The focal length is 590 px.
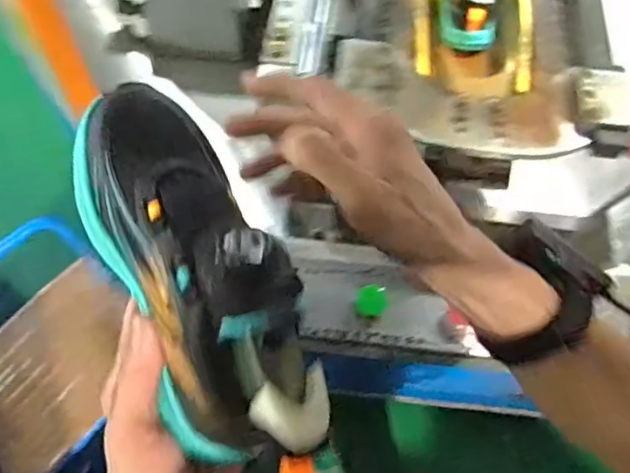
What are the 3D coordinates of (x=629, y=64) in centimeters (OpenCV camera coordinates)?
(44.2, -24.1, 81.5)

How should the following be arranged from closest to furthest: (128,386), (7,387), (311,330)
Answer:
(128,386)
(311,330)
(7,387)

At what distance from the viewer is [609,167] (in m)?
0.703

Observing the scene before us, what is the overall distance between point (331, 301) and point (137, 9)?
0.654 meters

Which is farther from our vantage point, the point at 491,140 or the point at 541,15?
the point at 541,15

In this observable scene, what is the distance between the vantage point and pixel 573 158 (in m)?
0.708

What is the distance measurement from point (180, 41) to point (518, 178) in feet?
2.186

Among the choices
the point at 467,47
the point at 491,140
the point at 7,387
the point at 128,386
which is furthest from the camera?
the point at 7,387

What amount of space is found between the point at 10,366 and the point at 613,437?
103.5cm

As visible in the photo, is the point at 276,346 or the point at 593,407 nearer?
the point at 276,346

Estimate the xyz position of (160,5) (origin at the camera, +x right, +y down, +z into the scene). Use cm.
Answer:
(-26.7, -39.8, 101.5)

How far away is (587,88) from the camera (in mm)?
691

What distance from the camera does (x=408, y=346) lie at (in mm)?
756

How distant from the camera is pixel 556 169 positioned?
721mm

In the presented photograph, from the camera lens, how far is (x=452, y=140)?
684 mm

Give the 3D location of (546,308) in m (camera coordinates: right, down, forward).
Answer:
(0.131, 0.041, 0.332)

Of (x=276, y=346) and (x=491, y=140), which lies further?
(x=491, y=140)

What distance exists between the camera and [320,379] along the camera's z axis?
0.277 meters

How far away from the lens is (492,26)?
2.939ft

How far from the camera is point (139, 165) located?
311 millimetres

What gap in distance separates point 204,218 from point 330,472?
1221 mm

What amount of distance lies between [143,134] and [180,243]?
0.077 metres
